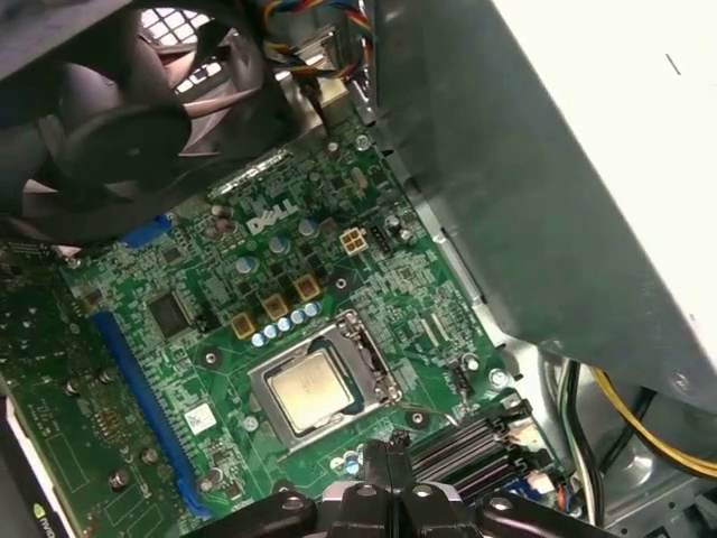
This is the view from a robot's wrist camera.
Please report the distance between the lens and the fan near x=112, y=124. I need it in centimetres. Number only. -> 11.2
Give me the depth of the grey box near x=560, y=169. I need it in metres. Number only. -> 0.087
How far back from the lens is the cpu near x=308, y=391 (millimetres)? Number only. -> 213
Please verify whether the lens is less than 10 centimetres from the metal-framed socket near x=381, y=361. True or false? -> False
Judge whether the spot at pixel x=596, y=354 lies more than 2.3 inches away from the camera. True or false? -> True
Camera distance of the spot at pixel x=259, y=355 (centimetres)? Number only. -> 22.0
